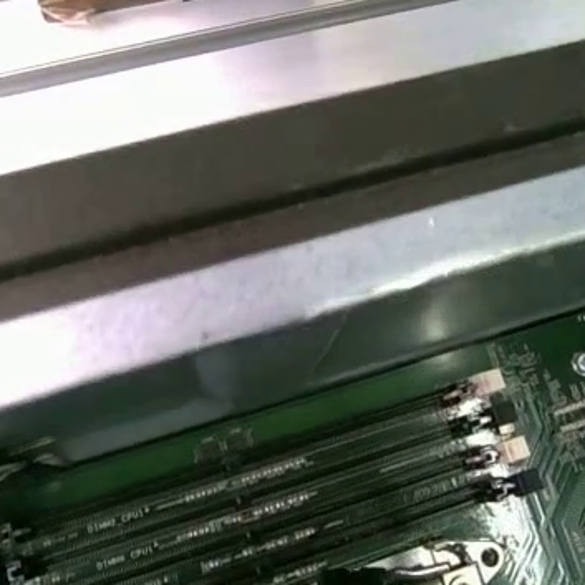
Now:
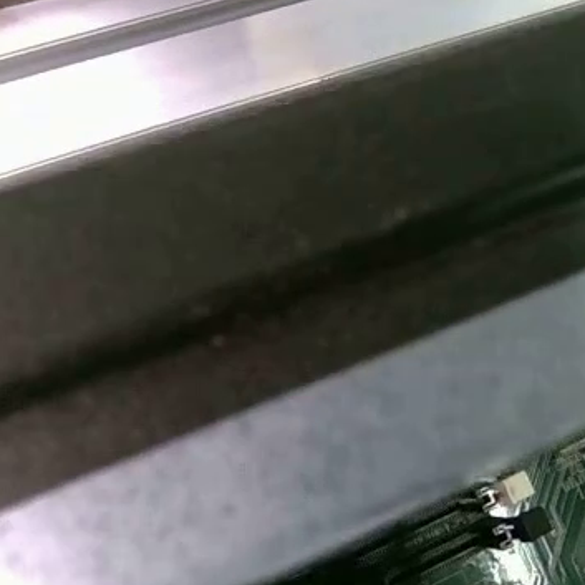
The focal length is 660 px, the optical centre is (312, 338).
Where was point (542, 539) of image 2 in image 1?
[535, 497]
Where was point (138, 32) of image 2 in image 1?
[220, 38]
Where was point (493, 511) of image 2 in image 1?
[493, 469]
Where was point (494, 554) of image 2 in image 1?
[493, 509]
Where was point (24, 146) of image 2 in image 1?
[116, 130]
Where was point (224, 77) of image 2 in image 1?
[291, 81]
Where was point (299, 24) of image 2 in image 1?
[361, 39]
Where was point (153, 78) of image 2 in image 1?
[230, 79]
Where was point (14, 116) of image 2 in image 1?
[110, 104]
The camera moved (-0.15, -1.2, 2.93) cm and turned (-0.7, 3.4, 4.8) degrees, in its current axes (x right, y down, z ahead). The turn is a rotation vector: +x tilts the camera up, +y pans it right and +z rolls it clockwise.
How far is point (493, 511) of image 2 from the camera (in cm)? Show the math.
In image 1: (493, 469)
Lens distortion: small
Corrected for the turn = (493, 469) rotated by (0.7, -3.4, -4.8) degrees = (461, 445)
Parallax in y = 445 − 511 = -66 px
Pixels from centre = 445 − 338 = 107 px
Depth = (focal length × move down − pixels from centre × move ahead) ÷ parallax = (660 × (-1.2) − 107 × 2.93) ÷ (-66) = (-792 − 313.51) ÷ (-66) = -1105.51 ÷ (-66) = 16.8 cm
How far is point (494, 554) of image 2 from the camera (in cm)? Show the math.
In image 1: (493, 509)
Lens distortion: small
Corrected for the turn = (493, 509) rotated by (0.7, -3.4, -4.8) degrees = (464, 484)
Parallax in y = 484 − 554 = -70 px
Pixels from centre = 484 − 338 = 146 px
Depth = (focal length × move down − pixels from centre × move ahead) ÷ parallax = (660 × (-1.2) − 146 × 2.93) ÷ (-70) = (-792 − 427.78) ÷ (-70) = -1219.78 ÷ (-70) = 17.4 cm
